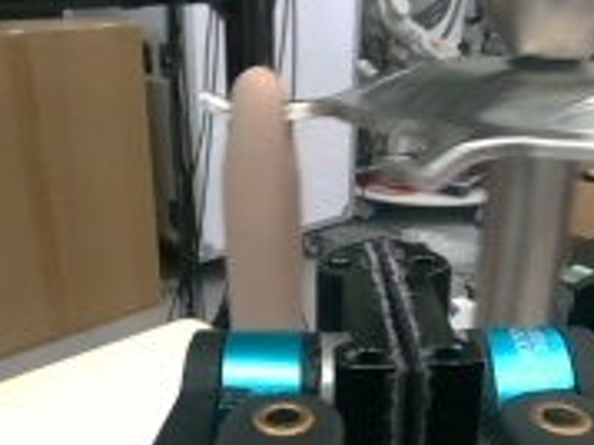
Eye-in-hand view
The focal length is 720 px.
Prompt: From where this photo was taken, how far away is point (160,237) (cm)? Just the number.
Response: 254.8

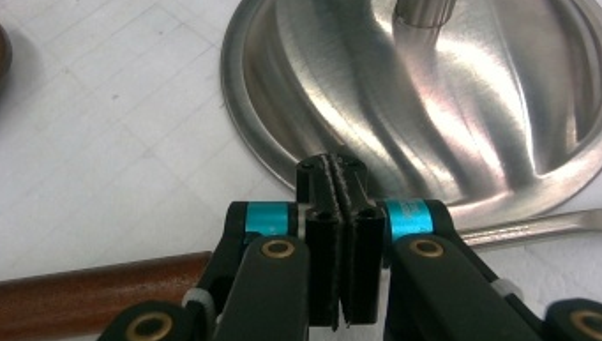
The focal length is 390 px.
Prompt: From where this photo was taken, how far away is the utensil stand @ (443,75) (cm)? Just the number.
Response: 13.5

